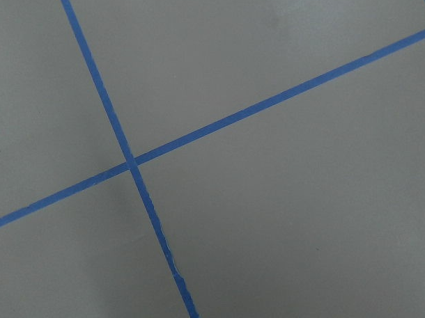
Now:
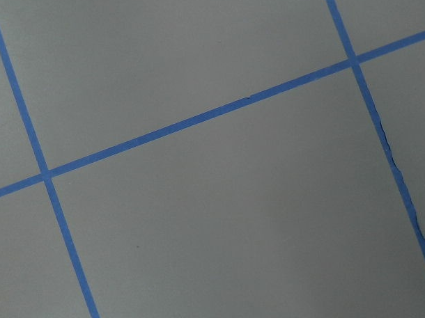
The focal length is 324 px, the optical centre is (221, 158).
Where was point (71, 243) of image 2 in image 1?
out of view
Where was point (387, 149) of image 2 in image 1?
[169, 255]
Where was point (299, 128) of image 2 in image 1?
[78, 236]
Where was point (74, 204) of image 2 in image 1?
out of view
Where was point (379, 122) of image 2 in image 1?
[159, 225]
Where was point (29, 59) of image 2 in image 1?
out of view
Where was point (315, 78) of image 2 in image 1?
[93, 183]
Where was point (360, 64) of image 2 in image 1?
[138, 166]
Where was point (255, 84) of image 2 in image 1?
[33, 192]
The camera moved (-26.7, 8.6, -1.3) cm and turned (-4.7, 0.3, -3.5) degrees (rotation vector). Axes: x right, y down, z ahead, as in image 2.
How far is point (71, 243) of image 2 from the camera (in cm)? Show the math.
In image 1: out of view, so can't triangulate
Depth ≈ 40.1 cm
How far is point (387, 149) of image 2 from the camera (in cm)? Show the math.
In image 1: (169, 255)
Lens distortion: small
Corrected for the turn = (169, 255) rotated by (4.7, -0.3, 3.5) degrees = (163, 223)
Shift in x = 163 - 387 = -224 px
Pixels from centre = 163 - 221 = -58 px
Depth = (focal length * move right - pixels from centre * move ahead) / shift = (324 * (-26.7) - (-58) * (-1.3)) / (-224) = (-8650.8 - 75.4) / (-224) = -8726.2 / (-224) = 39.0 cm
